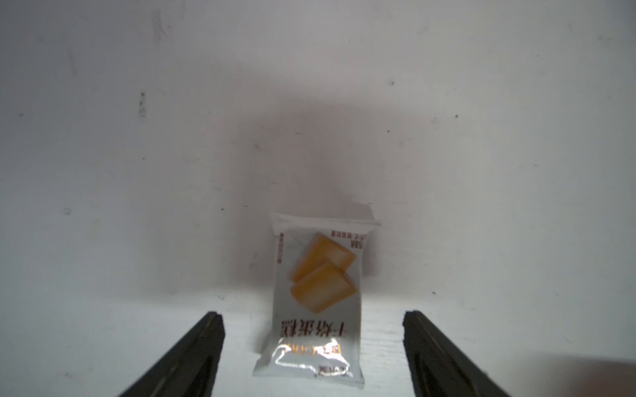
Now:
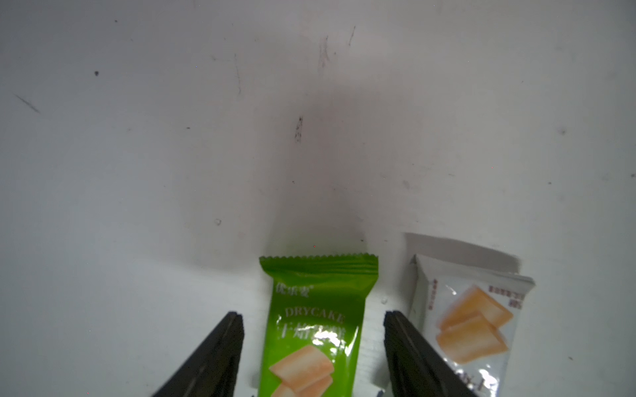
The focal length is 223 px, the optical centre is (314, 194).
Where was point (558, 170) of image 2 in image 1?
[391, 117]
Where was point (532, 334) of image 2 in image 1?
[395, 276]
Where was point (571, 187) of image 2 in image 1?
[405, 132]
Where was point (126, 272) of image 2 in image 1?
out of view
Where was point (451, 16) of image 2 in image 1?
out of view
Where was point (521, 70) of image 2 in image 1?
[344, 29]
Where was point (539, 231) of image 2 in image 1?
[384, 176]
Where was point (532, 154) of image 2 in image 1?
[366, 106]
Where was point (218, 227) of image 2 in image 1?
[69, 216]
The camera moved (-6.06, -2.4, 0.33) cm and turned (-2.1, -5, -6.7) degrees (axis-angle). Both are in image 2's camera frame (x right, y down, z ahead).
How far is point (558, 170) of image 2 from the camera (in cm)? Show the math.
Match in image 1: (391, 117)
Lens distortion: small
With the camera's turn undone = (391, 117) rotated by (2.1, 5, 6.7) degrees = (424, 116)
Parallax in x = 424 - 558 = -134 px
Pixels from centre = 424 - 314 = 110 px
Depth = (focal length * move right - pixels from centre * move ahead) / parallax = (223 * (-6.06) - 110 * 0.33) / (-134) = (-1351.38 - 36.3) / (-134) = -1387.68 / (-134) = 10.4 cm
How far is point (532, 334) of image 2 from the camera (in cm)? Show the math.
Match in image 1: (395, 276)
Lens distortion: small, but non-square pixels can throw off triangulation
Depth by eye: about 11.0 cm
